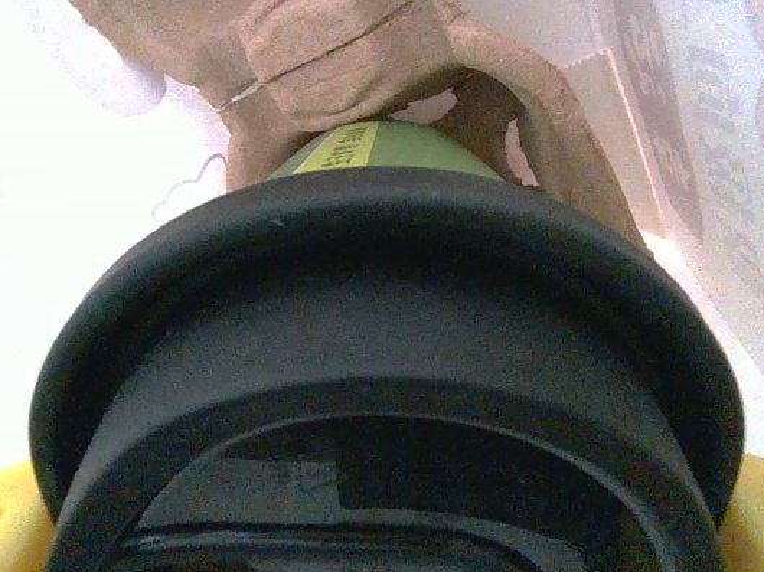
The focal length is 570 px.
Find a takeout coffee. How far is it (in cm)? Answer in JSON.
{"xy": [384, 383], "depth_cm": 5.0}
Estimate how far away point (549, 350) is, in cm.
5.7
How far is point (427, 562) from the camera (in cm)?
6.3
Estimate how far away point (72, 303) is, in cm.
22.5
